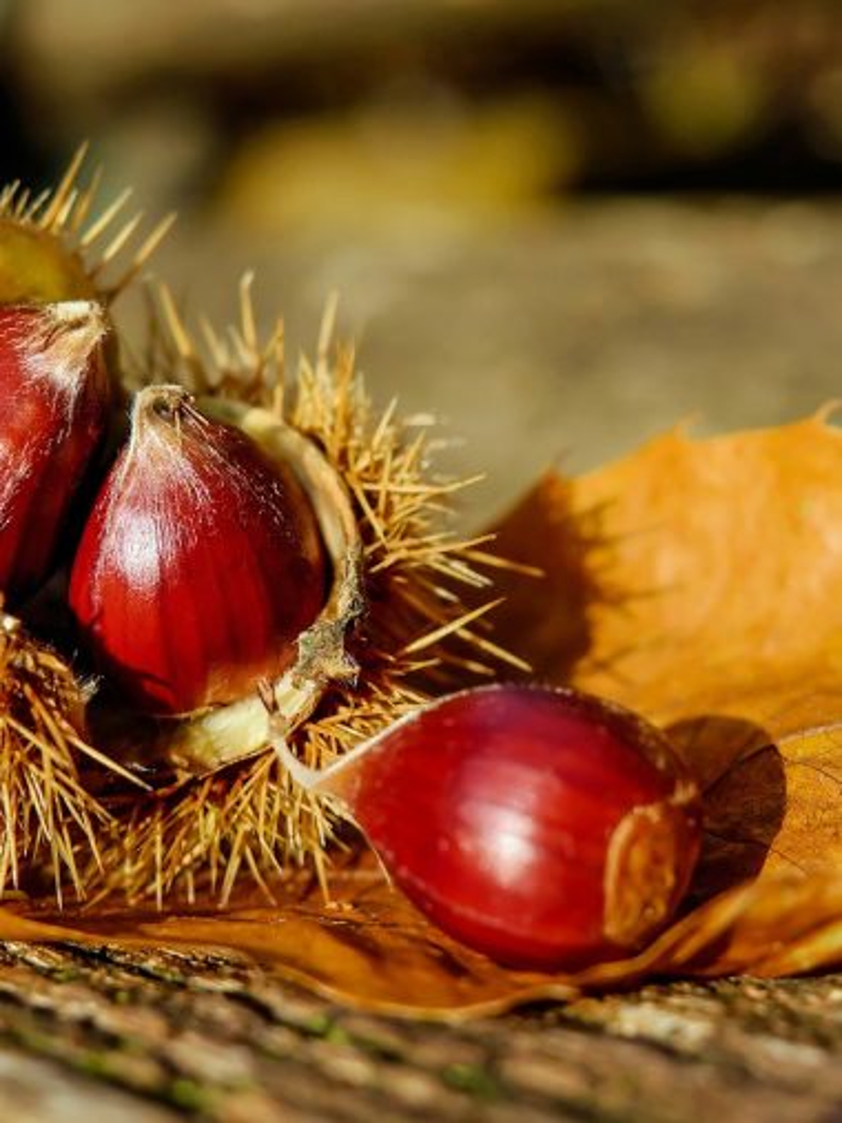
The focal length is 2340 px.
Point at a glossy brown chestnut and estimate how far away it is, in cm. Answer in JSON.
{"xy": [528, 820], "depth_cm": 19.4}
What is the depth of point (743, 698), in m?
0.240
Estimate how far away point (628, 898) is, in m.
0.192
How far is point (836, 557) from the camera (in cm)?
25.2
